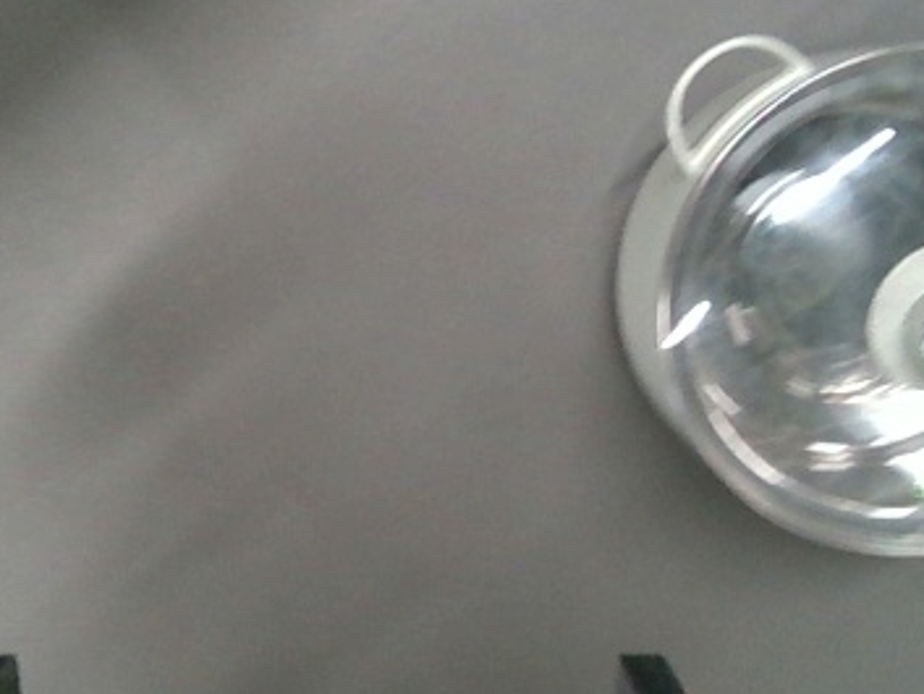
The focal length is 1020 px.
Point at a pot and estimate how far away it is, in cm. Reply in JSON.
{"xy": [901, 276], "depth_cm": 42.6}
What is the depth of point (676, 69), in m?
0.580
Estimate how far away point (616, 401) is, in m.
0.617
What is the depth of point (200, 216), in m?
0.617
